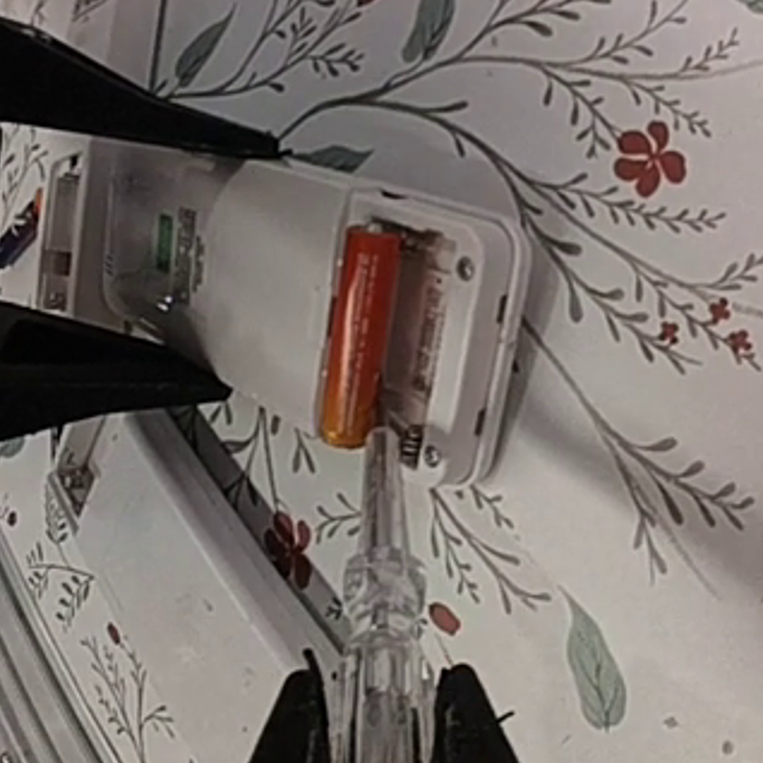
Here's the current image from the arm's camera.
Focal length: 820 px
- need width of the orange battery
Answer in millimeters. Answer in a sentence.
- I'd put it at 11 millimetres.
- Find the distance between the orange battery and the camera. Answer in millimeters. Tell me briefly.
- Close to 150 millimetres.
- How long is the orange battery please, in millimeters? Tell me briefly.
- Around 43 millimetres, longest side.
